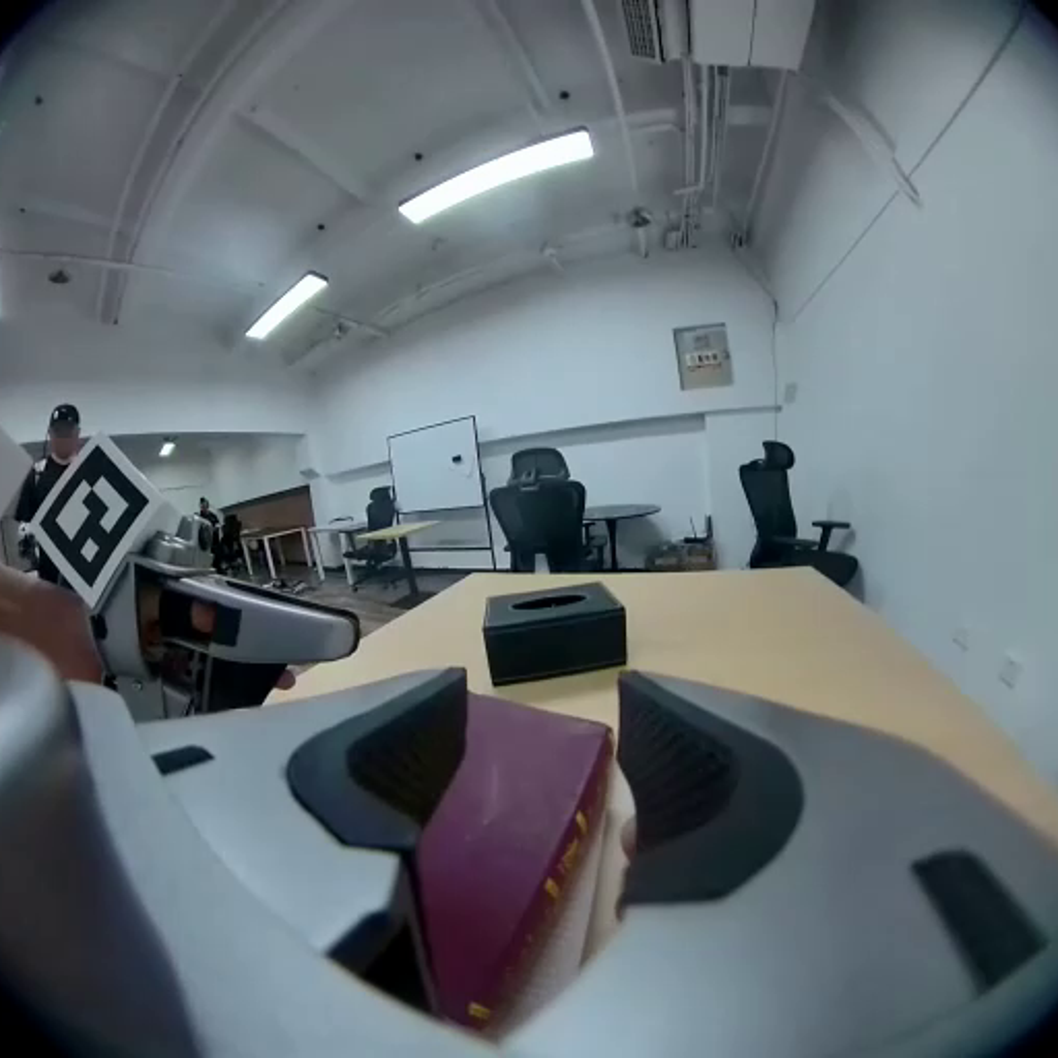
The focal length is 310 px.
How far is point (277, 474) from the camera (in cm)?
418.1
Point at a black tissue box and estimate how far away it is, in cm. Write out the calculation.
Location: (554, 629)
Edges: (484, 642), (625, 623)
Apparent size = √((625 - 484)² + (642 - 623)²) = 142 px
True size ≈ 20.0 cm
Distance from the camera = focal length × true size / apparent size = 310 × 20.0 / 142 = 43.7 cm
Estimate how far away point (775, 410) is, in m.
2.16
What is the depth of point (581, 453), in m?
2.82
